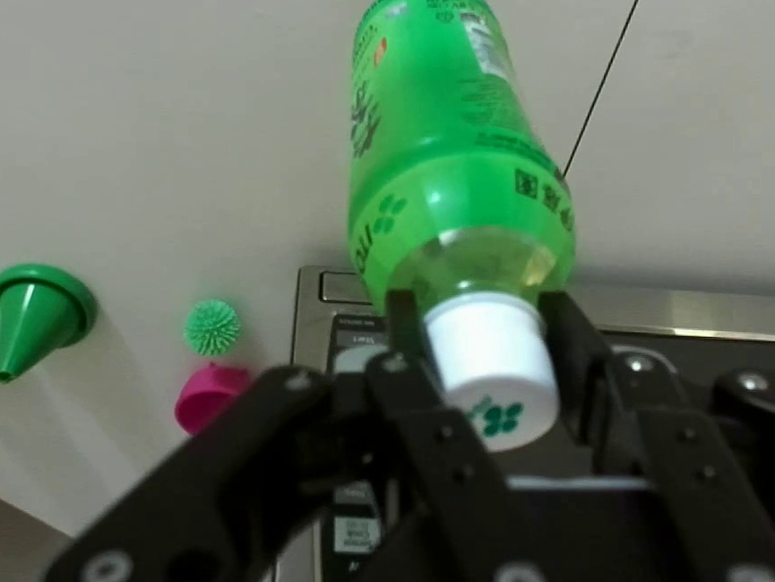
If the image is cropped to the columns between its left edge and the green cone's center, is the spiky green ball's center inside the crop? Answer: no
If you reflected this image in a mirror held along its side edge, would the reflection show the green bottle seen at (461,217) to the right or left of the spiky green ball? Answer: left
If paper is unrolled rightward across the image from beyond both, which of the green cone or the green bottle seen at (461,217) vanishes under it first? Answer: the green cone
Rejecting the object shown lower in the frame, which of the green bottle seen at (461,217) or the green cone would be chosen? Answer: the green bottle
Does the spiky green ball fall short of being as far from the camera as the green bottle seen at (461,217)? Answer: no
